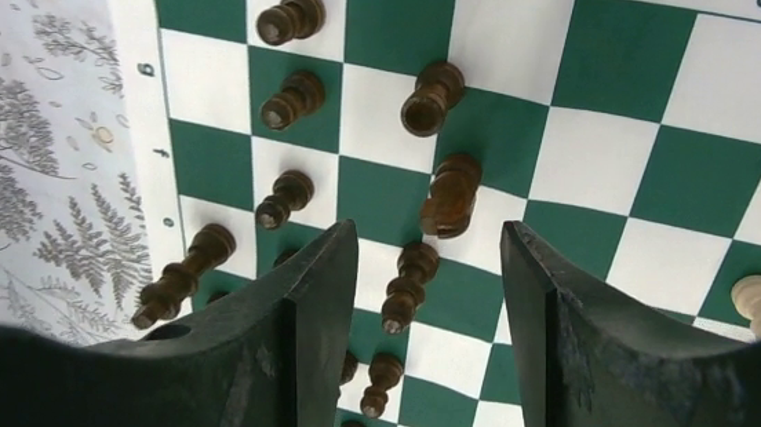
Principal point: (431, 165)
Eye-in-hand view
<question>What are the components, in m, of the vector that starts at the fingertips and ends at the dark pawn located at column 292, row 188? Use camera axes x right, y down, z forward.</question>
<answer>(-0.053, -0.011, 0.063)</answer>
